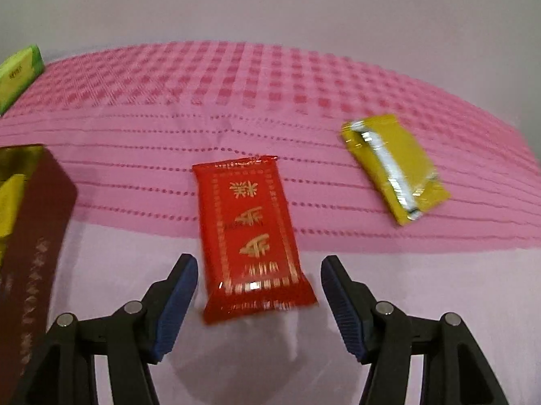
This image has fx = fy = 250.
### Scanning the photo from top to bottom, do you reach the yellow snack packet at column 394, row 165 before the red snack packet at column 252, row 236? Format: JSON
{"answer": "yes"}

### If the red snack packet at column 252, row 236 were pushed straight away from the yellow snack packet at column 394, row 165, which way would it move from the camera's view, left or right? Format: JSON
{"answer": "left"}

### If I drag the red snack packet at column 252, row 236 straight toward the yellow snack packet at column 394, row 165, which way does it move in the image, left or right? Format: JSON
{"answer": "right"}

